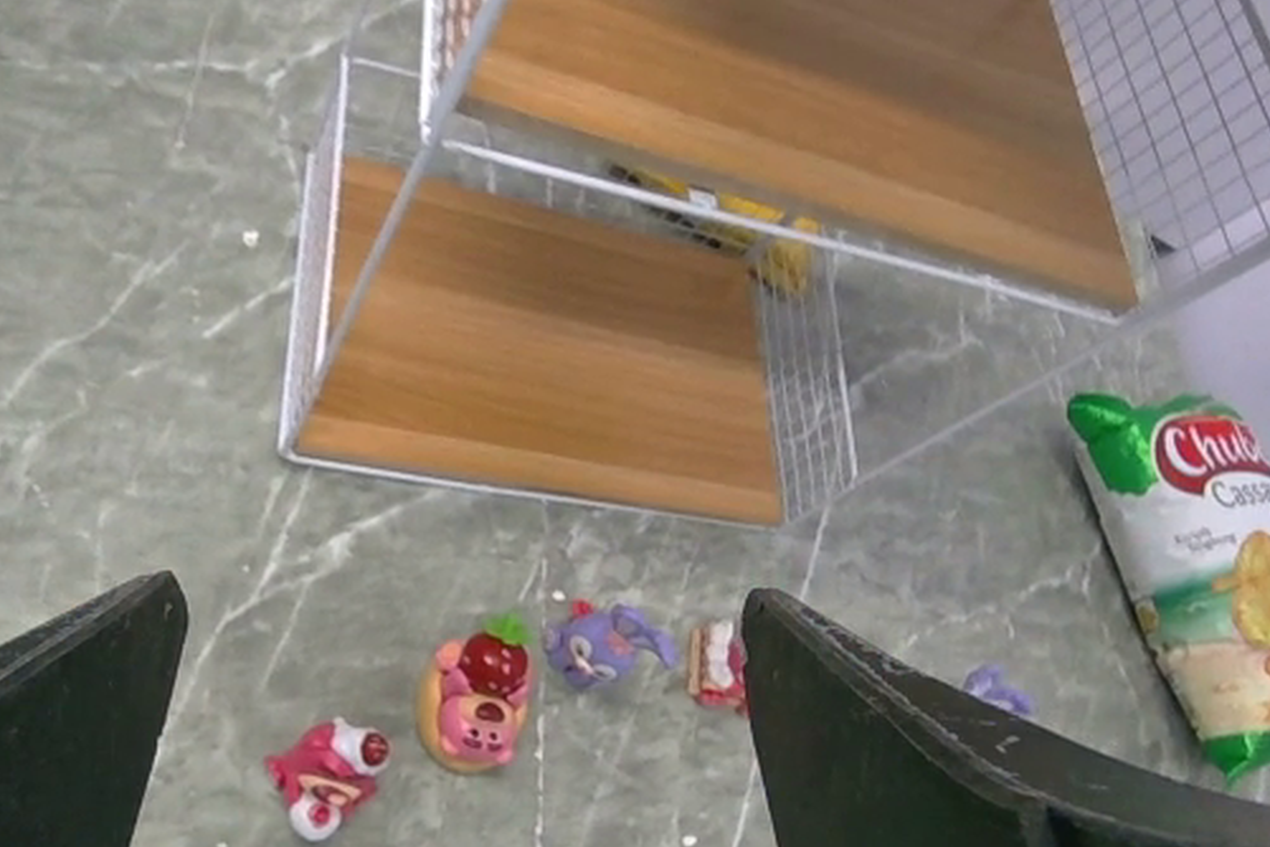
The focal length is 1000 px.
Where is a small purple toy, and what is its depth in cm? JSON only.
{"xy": [594, 647], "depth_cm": 47.7}
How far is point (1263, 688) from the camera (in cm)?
62.0
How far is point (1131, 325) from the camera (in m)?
0.40
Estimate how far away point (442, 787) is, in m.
0.47
